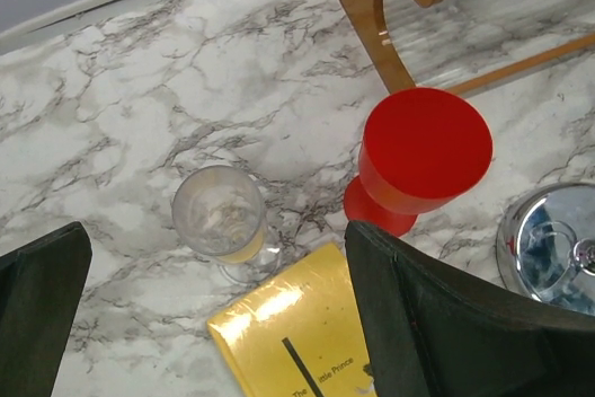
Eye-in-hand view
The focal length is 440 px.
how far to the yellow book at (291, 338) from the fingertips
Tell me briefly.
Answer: 29.9 cm in a straight line.
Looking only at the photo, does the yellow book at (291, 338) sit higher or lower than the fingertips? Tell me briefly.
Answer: In the photo, the yellow book at (291, 338) appears lower than the fingertips.
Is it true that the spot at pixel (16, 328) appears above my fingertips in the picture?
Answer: No.
